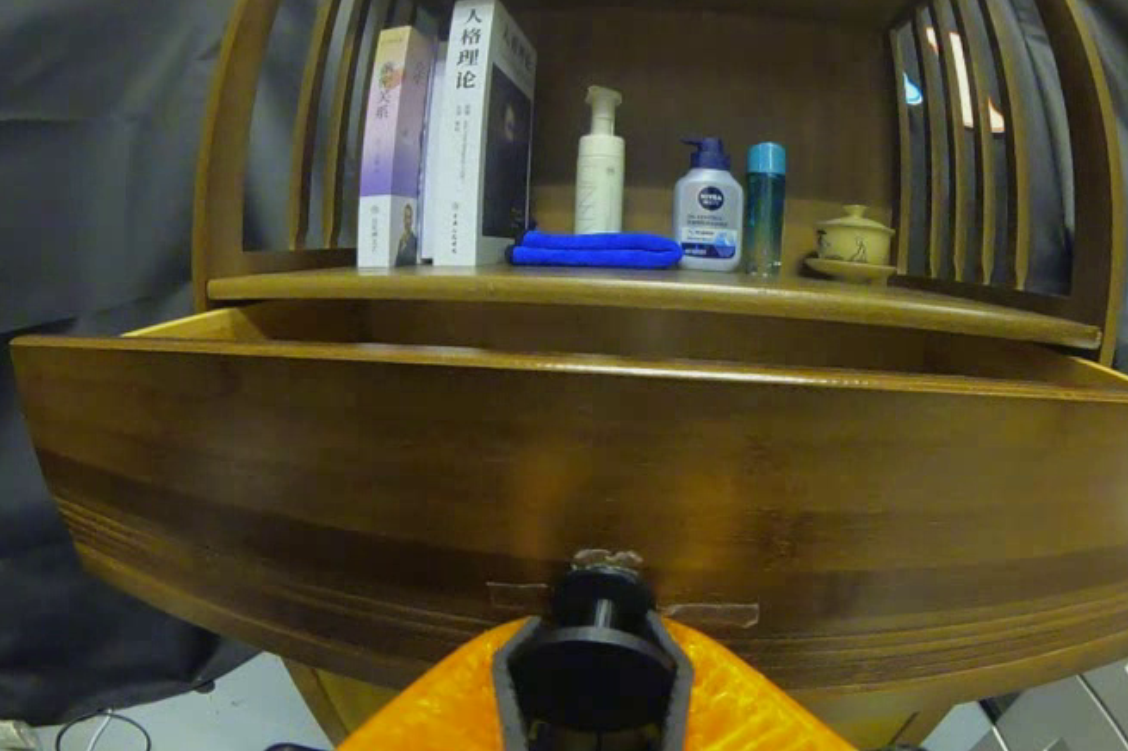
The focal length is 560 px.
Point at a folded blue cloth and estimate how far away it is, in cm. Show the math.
Pixel: (596, 250)
Edges: (510, 249), (684, 252)
Apparent span = √((684 - 510)² + (252 - 249)²) = 174 px
Real span ≈ 13.4 cm
Distance = focal length × real span / apparent span = 560 × 13.4 / 174 = 43.1 cm
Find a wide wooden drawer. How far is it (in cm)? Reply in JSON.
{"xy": [317, 465], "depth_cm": 14.8}
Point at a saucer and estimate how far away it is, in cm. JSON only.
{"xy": [853, 269], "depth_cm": 46.2}
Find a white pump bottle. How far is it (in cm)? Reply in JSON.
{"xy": [603, 169], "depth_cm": 45.1}
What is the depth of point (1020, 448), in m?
0.13
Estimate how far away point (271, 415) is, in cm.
14.3
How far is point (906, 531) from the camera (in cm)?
14.0
